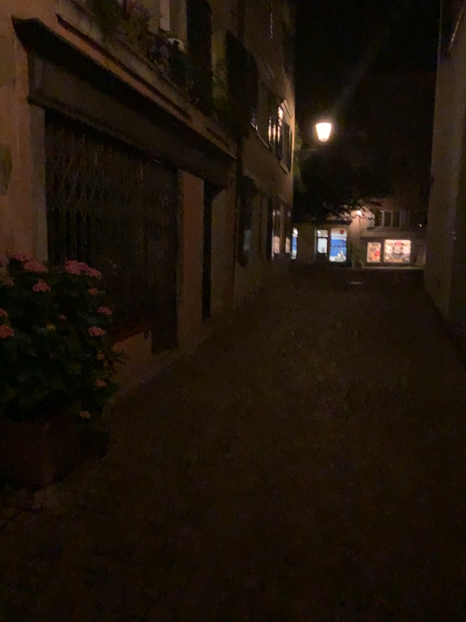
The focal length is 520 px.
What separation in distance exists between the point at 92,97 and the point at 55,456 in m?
2.65

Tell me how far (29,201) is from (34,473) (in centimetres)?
167

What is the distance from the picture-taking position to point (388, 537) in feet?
8.36

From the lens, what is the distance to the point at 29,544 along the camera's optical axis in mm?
2479

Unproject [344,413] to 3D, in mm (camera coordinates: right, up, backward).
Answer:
(930, -898, -4273)

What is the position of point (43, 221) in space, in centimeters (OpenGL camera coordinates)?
(-127, 56, -348)

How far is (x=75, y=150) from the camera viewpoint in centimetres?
398

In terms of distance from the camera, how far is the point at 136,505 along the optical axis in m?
2.84

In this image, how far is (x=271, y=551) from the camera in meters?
2.47

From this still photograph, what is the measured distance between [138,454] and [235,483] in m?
0.72

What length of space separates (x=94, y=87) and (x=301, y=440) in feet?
10.1

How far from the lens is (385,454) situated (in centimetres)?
348

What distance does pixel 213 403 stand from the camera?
14.7ft

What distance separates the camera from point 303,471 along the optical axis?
129 inches

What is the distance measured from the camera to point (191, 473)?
3.23 m

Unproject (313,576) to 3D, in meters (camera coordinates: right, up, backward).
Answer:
(0.36, -1.20, -2.29)

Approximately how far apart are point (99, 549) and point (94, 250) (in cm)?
250

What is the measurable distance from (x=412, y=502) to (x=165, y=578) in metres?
1.41
